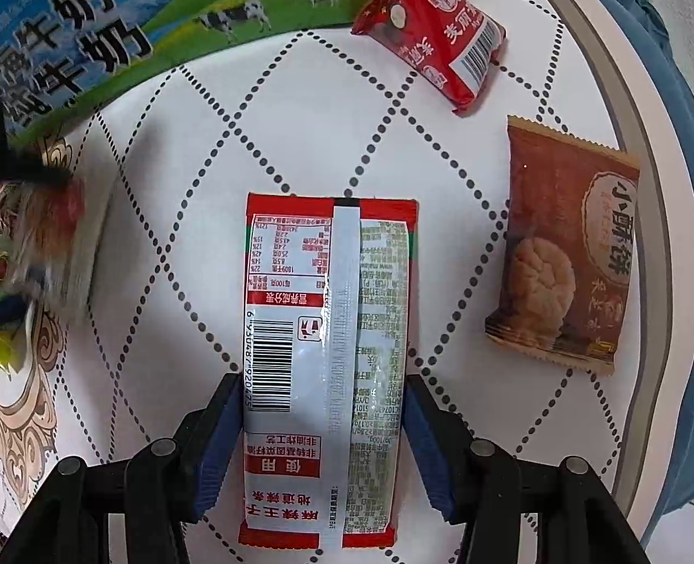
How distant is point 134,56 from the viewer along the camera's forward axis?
4.97 inches

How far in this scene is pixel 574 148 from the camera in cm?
11.6

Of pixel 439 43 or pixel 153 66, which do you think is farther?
pixel 153 66

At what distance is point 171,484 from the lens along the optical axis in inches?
2.44

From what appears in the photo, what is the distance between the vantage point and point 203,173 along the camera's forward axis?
0.446 feet

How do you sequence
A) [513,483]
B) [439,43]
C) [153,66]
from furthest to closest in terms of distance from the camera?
[153,66] > [439,43] > [513,483]

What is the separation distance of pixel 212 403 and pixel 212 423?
1.0 cm

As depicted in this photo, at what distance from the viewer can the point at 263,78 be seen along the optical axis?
139mm

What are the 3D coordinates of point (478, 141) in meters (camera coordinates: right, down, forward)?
(0.056, -0.059, 0.127)

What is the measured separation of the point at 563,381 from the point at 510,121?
0.113m

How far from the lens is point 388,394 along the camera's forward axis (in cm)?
11.5

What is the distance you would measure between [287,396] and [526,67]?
0.184 metres

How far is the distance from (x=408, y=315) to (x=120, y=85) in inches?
8.05

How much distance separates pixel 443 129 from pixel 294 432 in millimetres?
133

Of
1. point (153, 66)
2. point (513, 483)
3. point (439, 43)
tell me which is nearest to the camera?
point (513, 483)

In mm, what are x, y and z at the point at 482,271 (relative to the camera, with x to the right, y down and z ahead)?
(53, -4, 124)

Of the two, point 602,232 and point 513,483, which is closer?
point 513,483

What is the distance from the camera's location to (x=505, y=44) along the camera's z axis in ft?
0.421

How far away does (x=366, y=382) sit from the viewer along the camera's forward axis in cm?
11.4

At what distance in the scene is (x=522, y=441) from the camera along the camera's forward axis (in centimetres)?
11.9

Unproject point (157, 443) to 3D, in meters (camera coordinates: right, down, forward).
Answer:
(-0.048, 0.042, 0.070)

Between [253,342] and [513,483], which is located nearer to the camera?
[513,483]

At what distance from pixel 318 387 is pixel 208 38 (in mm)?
176
